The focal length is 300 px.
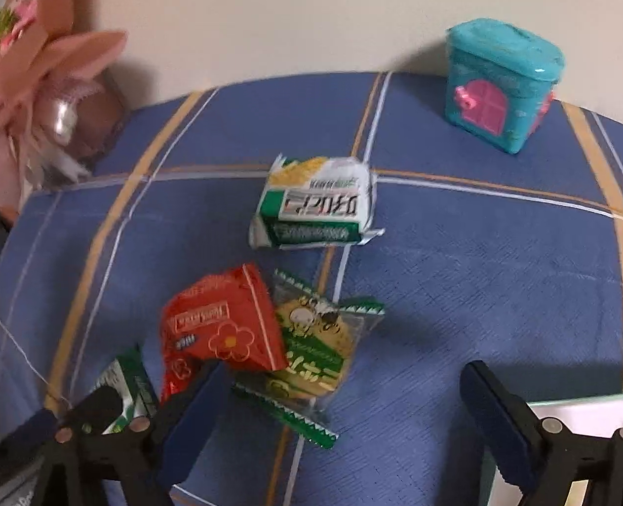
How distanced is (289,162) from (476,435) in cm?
19.3

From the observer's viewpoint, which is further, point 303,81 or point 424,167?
point 303,81

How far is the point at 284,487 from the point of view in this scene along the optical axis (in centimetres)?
12.3

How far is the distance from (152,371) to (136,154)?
0.829ft

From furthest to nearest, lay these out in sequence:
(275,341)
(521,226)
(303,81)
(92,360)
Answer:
(303,81) → (92,360) → (521,226) → (275,341)

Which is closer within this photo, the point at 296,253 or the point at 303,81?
the point at 296,253

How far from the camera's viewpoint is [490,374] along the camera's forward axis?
8.2cm

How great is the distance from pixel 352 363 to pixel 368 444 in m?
0.043

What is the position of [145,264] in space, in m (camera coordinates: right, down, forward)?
(-0.130, 0.007, 0.211)

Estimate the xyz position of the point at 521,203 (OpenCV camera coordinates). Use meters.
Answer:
(0.137, -0.036, 0.164)

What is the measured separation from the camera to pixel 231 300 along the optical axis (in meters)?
0.141

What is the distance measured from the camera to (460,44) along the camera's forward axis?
14.7cm

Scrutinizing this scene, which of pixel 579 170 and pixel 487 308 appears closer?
pixel 487 308

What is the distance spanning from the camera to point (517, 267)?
146mm

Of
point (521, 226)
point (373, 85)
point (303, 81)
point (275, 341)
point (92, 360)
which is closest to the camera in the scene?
point (275, 341)

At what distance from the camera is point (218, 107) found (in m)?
0.297

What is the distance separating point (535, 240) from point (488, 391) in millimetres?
122

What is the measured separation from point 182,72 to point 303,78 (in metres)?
0.166

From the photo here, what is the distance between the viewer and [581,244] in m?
0.139

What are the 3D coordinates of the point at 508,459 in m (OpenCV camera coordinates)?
(0.054, 0.057, 0.057)

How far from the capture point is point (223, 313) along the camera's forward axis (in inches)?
5.33

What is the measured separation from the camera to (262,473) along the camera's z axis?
129 mm

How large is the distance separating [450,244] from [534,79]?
0.124 m
